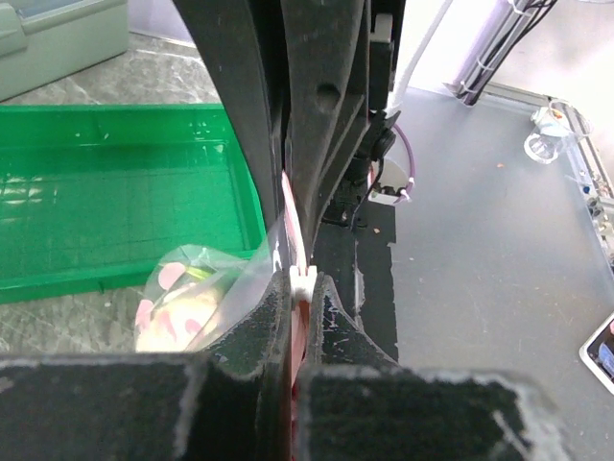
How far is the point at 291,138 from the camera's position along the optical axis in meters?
0.138

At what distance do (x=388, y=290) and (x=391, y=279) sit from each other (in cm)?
1.9

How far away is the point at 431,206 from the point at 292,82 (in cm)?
55.6

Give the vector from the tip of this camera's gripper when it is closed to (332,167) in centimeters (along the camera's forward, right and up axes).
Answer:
(3.0, 1.1, 4.6)

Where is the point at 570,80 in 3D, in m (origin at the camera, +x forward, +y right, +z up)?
(0.967, 0.638, 0.363)

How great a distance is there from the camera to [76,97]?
2.028ft

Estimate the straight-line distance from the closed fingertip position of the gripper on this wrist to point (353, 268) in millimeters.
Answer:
410

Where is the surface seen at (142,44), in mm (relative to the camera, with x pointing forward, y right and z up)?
(708, -276, 313)

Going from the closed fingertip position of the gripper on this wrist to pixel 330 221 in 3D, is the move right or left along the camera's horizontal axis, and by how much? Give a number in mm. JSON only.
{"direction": "right", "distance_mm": 33}

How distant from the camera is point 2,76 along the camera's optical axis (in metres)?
0.553

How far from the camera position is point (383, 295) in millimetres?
539

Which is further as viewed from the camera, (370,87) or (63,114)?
(63,114)

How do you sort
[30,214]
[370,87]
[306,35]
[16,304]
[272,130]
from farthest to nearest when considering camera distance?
[30,214] → [16,304] → [370,87] → [272,130] → [306,35]

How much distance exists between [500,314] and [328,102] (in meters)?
0.531

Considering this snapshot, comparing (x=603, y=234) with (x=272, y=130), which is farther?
(x=603, y=234)

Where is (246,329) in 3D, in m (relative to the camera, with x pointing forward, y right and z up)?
(0.094, -0.014, -0.022)

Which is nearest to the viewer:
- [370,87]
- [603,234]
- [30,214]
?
[370,87]

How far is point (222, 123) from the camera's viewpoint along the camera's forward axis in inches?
23.43

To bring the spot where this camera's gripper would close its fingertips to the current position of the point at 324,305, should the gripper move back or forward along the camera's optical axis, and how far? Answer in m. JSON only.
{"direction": "back", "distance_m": 0.040}

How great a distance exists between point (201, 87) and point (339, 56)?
623 millimetres

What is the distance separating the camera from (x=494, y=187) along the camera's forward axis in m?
0.697

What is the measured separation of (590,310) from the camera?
60.0 centimetres

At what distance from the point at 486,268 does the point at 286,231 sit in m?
0.531

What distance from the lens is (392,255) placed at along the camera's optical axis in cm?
57.6

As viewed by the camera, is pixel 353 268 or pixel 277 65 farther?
pixel 353 268

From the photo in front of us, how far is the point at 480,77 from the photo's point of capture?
771 mm

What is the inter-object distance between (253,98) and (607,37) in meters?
1.089
